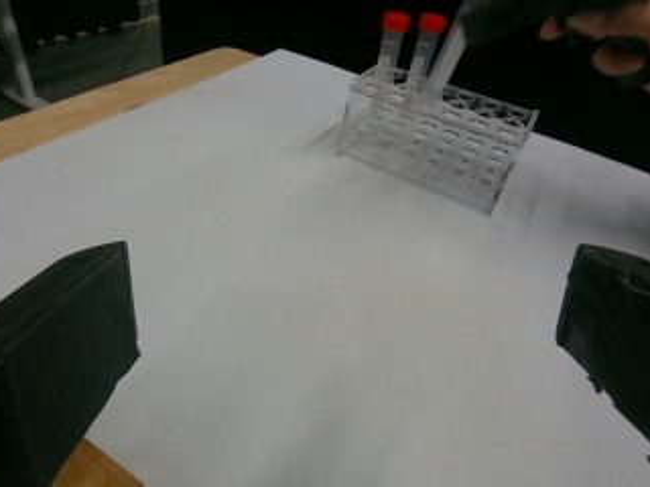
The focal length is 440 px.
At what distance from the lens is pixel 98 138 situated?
1.274 ft

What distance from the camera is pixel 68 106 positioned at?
460mm

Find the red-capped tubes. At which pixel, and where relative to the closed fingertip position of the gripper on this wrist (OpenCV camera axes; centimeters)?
(395, 23), offset (5.4, -19.3, 26.1)

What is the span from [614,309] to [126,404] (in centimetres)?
21.1

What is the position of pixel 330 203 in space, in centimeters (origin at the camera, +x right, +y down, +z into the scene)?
(0.4, -3.3, 37.0)

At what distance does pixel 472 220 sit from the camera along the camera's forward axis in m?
0.384

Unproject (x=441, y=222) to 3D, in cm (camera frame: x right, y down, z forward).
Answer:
(9.8, -1.8, 37.5)

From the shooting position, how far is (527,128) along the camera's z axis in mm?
381

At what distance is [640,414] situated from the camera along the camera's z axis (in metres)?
0.072

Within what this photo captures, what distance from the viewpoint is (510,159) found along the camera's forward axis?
1.187 ft

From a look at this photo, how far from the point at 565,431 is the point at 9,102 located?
6.429 feet

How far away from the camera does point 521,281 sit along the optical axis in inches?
13.14

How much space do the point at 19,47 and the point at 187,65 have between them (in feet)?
4.146

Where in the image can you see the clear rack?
[441, 130]

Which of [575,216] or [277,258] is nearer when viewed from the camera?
[277,258]

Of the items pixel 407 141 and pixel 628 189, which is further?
pixel 628 189

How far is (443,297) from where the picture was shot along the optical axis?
308mm

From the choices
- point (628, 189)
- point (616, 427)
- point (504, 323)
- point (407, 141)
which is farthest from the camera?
point (628, 189)

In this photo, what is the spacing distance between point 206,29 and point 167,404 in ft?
4.782
